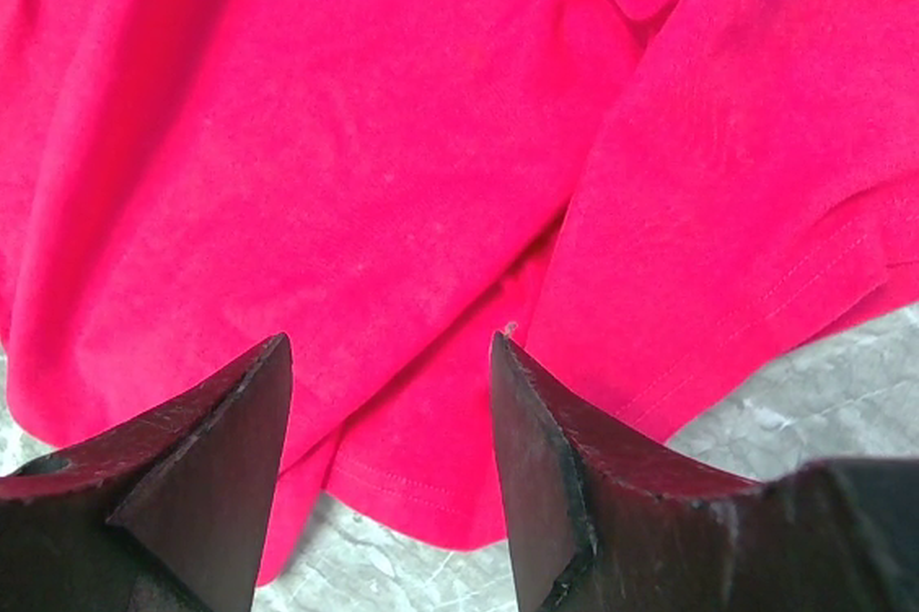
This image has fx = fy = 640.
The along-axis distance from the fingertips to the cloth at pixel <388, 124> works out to 12.5 cm.
